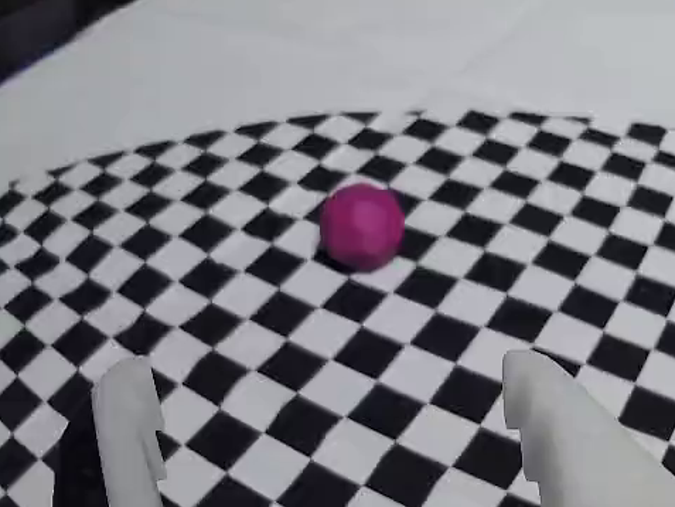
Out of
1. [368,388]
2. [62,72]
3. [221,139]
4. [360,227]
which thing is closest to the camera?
[368,388]

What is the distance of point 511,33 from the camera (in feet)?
1.588

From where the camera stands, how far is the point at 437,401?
0.260m

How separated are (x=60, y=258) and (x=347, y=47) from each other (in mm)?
238

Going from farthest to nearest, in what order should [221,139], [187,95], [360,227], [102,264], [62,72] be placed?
[62,72] → [187,95] → [221,139] → [102,264] → [360,227]

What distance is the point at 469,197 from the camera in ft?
1.140

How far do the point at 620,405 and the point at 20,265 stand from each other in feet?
0.888

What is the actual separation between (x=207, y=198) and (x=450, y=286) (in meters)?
0.129

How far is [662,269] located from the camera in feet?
0.982

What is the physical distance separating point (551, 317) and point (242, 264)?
0.129m

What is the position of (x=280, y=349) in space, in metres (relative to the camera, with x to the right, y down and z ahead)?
(-0.021, 0.035, 0.287)

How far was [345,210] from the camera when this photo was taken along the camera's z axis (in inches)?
11.84

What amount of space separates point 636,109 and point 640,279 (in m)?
0.143

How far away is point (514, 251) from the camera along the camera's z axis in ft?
1.034

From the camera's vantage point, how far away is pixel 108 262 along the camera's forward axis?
33.4 centimetres

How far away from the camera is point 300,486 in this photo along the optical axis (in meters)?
0.239

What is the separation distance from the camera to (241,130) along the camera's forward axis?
41.2cm

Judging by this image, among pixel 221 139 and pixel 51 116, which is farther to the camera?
pixel 51 116

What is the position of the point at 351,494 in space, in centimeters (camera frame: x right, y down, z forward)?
(0.3, 7.6, 23.4)

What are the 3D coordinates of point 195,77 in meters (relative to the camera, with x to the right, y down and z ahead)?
(-0.092, -0.110, 0.470)

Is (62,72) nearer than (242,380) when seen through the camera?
No

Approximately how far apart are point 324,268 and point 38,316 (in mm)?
129

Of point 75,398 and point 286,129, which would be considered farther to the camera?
point 286,129
